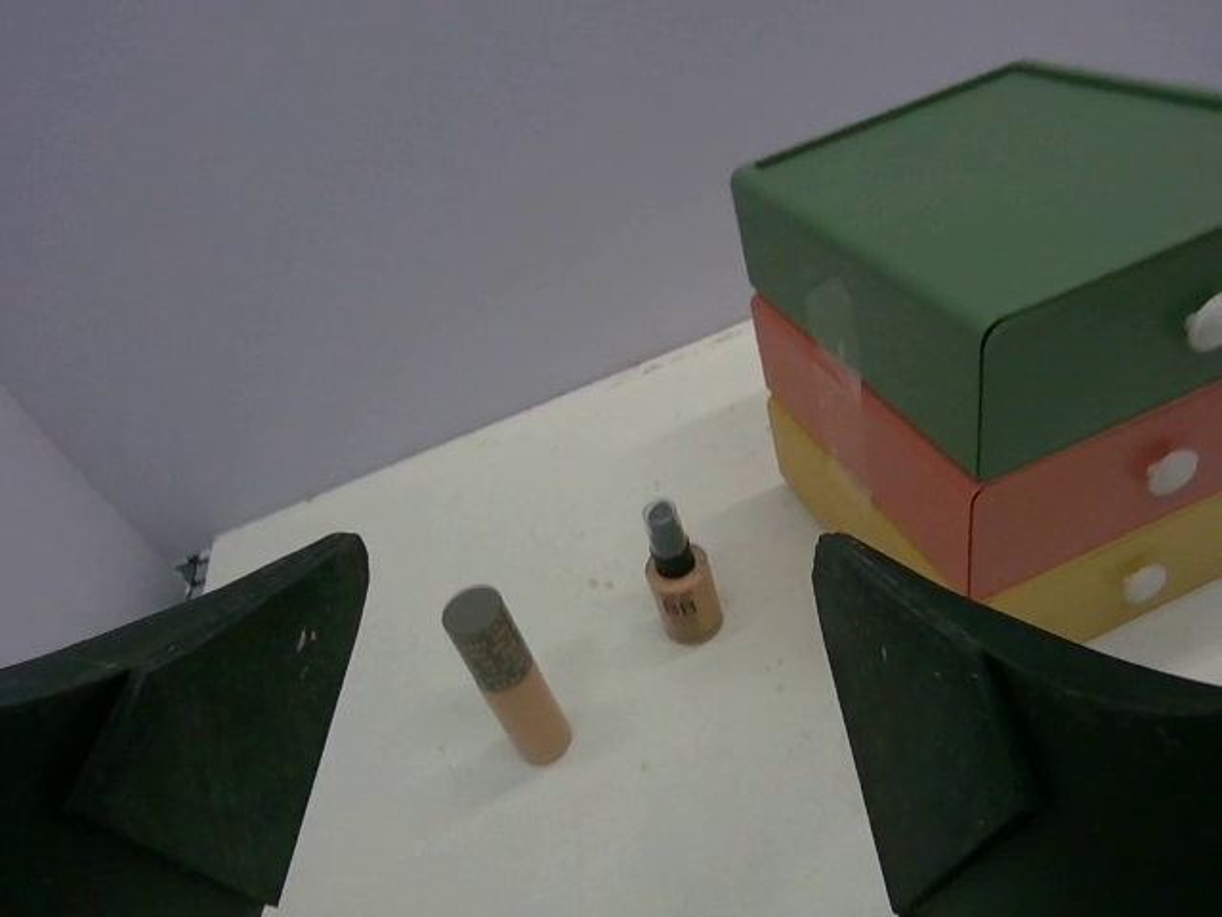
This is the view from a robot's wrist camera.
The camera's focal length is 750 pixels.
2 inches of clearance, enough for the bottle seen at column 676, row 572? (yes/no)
yes
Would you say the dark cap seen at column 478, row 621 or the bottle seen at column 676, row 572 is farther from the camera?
the bottle
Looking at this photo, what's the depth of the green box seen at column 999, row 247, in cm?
about 26.2 centimeters
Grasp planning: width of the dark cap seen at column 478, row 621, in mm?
about 26 millimeters
